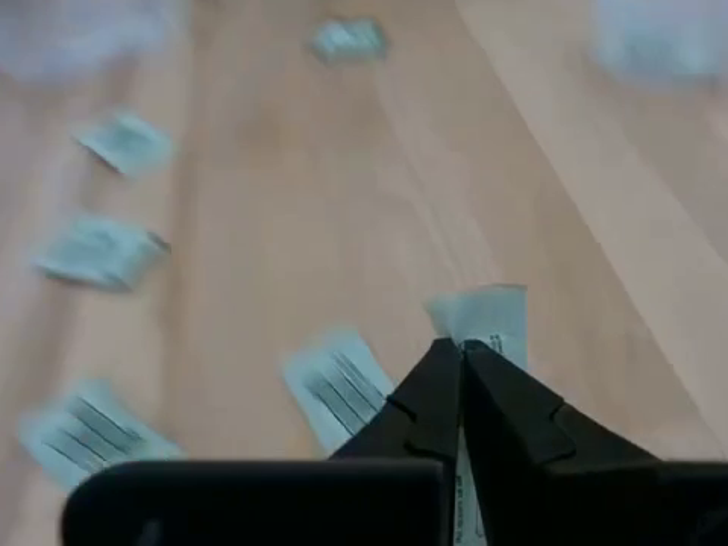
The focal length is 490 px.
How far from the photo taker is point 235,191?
0.262 meters

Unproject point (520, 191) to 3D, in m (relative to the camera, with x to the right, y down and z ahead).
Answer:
(0.077, -0.040, 0.233)

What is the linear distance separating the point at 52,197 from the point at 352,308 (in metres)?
0.188

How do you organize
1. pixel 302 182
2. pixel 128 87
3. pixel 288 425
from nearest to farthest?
pixel 288 425 < pixel 302 182 < pixel 128 87

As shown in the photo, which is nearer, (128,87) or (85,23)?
(128,87)

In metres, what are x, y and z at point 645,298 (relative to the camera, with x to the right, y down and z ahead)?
(0.114, 0.010, 0.188)

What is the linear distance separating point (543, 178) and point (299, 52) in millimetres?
199

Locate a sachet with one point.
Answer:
[481, 316]

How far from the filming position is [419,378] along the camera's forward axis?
83 millimetres

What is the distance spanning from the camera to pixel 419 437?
63 mm

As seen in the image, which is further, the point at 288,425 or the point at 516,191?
the point at 516,191

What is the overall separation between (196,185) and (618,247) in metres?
0.213

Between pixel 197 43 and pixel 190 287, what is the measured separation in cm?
22.7

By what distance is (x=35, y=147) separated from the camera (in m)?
0.312

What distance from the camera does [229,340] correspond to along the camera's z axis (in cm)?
20.7

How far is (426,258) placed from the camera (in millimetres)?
218

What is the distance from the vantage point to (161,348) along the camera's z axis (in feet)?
0.687

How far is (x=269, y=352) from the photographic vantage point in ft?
0.658
